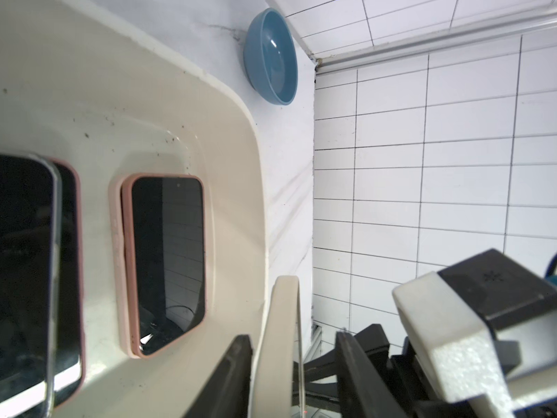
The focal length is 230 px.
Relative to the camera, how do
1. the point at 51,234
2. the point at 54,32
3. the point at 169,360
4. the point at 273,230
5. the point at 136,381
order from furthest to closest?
the point at 273,230 > the point at 169,360 > the point at 136,381 > the point at 51,234 > the point at 54,32

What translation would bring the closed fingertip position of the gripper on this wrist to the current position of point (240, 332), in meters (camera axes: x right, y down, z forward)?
(-0.044, 0.079, 0.168)

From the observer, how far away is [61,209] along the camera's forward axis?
0.143 meters

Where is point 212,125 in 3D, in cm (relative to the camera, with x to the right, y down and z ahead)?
(-6.4, -7.7, 23.2)

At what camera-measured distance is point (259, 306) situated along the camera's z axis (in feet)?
0.886

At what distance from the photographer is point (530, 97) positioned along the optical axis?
1.488 ft

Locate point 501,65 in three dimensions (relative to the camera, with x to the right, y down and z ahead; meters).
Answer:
(0.459, -0.277, 0.469)

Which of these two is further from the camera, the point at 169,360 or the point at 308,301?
the point at 308,301

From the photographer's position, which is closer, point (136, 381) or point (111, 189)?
point (111, 189)

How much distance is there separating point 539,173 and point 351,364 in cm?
64.3

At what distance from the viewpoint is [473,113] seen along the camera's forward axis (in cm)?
49.7

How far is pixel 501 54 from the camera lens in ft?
1.533

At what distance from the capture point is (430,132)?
0.536m

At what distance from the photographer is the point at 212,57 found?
0.935ft

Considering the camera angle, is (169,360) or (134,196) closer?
(134,196)

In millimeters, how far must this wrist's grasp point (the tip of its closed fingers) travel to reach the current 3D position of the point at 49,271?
144

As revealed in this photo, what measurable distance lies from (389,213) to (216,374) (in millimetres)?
606

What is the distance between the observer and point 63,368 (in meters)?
0.149

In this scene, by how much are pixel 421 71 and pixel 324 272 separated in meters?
0.537

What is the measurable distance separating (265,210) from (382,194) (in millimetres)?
440

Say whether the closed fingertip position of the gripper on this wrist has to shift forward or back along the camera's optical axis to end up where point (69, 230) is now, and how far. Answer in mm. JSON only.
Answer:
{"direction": "forward", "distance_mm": 53}

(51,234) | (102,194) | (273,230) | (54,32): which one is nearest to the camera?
(54,32)

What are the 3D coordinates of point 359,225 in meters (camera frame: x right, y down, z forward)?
(0.221, 0.041, 0.631)

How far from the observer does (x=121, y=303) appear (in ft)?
0.657

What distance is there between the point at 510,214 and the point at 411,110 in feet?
0.969

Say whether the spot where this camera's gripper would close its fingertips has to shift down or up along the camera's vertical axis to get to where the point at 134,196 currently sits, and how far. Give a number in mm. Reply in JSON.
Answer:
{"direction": "up", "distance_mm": 60}

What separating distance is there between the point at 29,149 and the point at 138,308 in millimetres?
131
